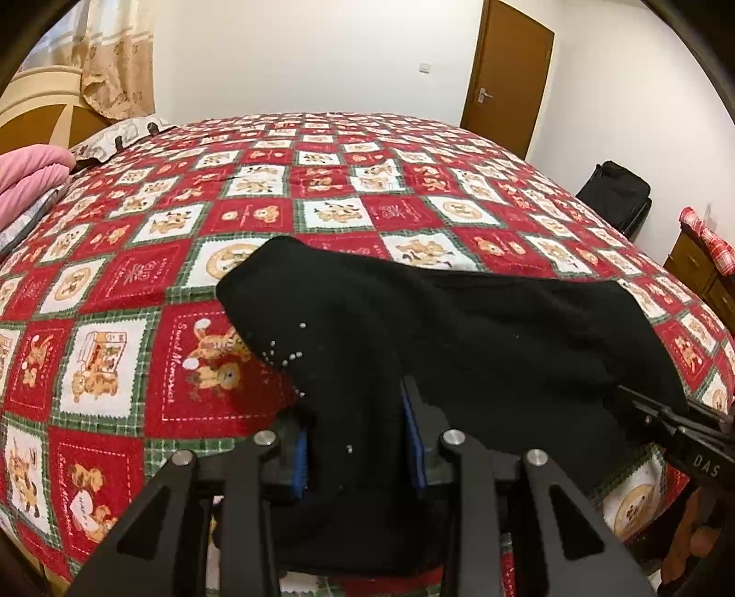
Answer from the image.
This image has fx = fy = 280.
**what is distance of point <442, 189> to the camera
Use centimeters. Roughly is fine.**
39 centimeters.

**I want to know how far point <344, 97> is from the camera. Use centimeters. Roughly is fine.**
167 centimeters.

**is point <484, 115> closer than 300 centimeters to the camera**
Yes.

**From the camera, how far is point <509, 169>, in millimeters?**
635 millimeters.

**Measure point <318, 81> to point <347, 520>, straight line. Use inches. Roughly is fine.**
90 inches.

